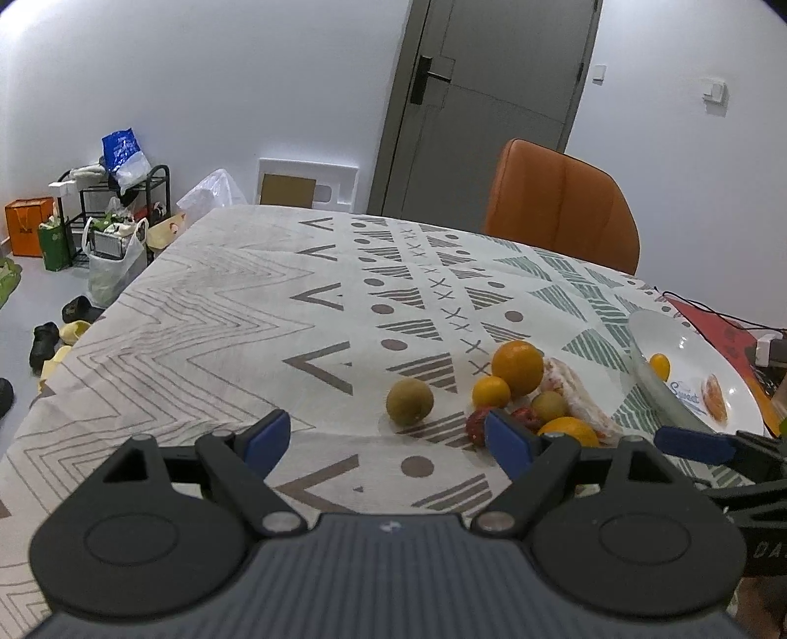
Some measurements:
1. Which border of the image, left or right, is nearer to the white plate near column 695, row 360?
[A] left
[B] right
B
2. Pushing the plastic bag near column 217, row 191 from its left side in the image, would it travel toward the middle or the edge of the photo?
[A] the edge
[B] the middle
B
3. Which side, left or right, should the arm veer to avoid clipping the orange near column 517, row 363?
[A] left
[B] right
A
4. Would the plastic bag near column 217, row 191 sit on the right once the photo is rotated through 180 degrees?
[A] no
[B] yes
B
